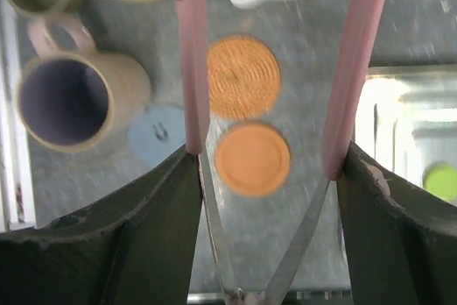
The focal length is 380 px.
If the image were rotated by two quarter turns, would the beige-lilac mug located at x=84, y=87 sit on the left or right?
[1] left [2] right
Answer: 2
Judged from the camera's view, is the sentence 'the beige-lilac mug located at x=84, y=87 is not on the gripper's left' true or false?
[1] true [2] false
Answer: 2
